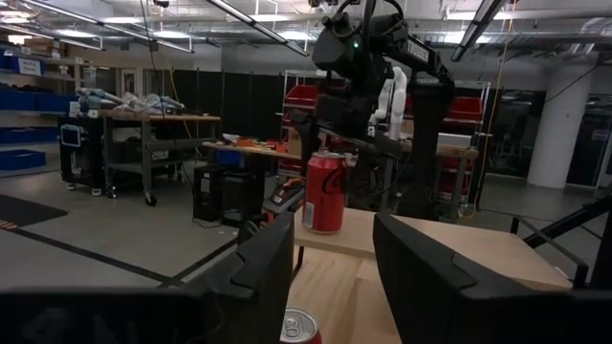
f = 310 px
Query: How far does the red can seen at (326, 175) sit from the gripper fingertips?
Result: 36.2 cm
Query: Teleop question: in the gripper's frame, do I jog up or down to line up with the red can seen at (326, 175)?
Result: down
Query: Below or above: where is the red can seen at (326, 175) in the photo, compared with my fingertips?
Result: above
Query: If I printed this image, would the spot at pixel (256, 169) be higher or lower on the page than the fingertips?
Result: higher
